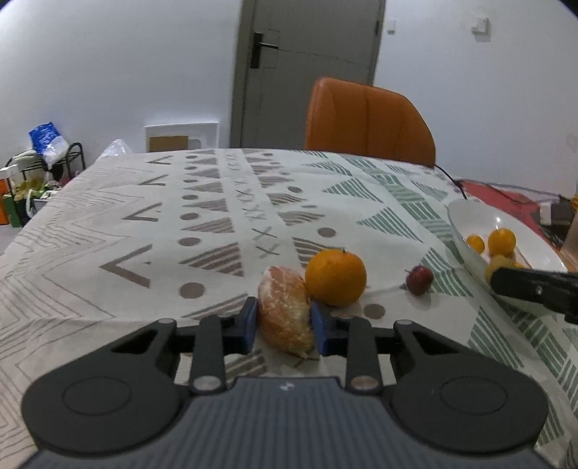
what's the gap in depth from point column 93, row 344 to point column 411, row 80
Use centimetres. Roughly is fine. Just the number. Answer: 101
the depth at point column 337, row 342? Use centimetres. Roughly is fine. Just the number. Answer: 10
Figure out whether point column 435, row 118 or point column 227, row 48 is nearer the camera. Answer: point column 435, row 118
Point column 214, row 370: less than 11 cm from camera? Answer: yep
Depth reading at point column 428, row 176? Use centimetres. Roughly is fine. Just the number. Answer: 46
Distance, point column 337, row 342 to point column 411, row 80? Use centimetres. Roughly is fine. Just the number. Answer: 152
